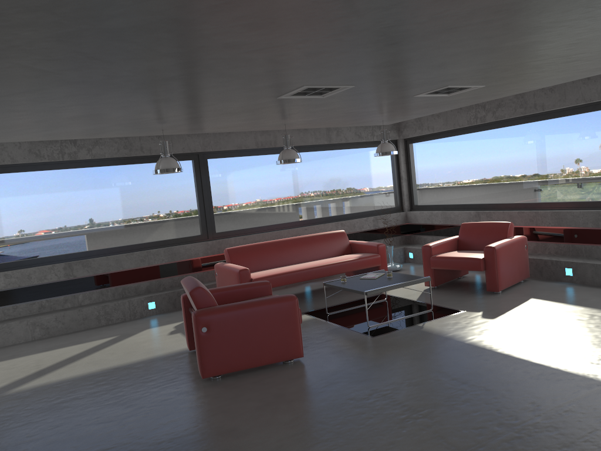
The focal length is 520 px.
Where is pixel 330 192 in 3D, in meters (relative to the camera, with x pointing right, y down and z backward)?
(0.58, -0.64, -10.03)

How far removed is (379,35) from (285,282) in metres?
4.73

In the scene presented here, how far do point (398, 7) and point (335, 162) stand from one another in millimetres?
7289

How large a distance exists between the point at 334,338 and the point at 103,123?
348 centimetres

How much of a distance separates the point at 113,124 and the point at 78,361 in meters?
2.74

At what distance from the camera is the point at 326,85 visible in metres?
4.82

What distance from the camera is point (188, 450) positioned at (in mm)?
3631

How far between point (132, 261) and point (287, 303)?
3921 millimetres

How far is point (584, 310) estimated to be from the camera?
5907 millimetres

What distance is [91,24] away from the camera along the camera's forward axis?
2562 mm

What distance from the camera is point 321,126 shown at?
8360mm

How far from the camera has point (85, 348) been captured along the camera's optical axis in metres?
6.50

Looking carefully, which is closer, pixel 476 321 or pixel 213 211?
pixel 476 321

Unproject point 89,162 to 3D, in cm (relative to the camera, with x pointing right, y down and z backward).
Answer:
(-319, -95, -788)

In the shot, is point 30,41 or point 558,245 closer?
point 30,41

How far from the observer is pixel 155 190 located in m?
8.42

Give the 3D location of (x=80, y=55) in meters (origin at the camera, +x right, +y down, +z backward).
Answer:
(-1.29, -1.00, -3.06)

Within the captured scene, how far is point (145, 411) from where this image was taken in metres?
4.36

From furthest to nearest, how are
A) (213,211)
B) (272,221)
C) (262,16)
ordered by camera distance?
(272,221)
(213,211)
(262,16)

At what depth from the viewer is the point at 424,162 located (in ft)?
34.0

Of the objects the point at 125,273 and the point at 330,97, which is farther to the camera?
the point at 125,273

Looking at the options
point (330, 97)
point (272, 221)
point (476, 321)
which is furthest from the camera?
point (272, 221)

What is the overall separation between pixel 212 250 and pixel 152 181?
1488mm
